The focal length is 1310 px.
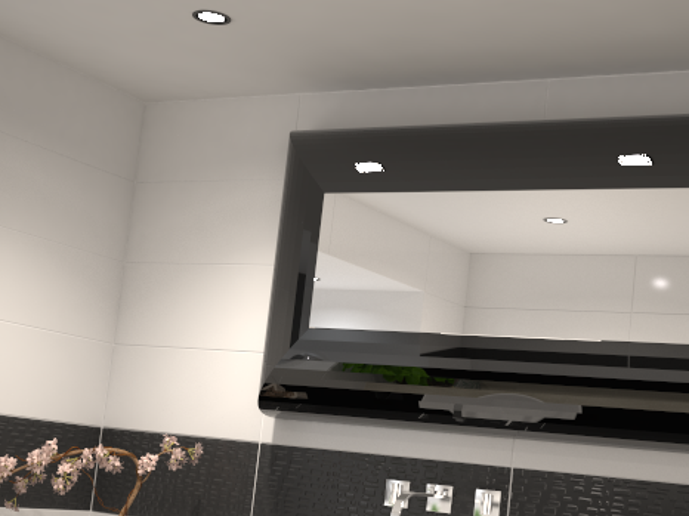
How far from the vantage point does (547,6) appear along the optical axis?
10.6 feet

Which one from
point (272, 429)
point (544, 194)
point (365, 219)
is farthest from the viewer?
point (272, 429)

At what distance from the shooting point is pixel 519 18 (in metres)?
3.35

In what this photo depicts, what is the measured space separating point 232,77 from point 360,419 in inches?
46.1

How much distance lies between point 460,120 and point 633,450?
1120 mm

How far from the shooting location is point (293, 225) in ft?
12.7

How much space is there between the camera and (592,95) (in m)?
3.72

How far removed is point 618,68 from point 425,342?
935 millimetres

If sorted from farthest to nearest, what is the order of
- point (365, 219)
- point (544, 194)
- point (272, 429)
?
point (272, 429) → point (365, 219) → point (544, 194)

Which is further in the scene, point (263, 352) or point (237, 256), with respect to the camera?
point (237, 256)

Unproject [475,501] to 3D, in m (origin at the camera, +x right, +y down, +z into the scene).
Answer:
(0.37, 0.68, 3.64)

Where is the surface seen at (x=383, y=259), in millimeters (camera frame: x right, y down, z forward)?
(110, 5, 3658)

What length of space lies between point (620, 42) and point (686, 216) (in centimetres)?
52

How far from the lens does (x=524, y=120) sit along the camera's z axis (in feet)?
12.5

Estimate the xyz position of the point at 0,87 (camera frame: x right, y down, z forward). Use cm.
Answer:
(-103, -51, 401)

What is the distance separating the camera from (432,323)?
3.54 m

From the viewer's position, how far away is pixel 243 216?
4270 mm

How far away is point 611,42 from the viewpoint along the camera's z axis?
3.44 m

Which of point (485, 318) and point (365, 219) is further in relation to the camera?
point (365, 219)

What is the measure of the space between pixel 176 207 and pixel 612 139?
5.32 ft

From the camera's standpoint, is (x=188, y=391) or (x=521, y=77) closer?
(x=521, y=77)

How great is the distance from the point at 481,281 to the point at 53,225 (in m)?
1.48

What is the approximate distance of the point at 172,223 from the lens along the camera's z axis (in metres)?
4.42
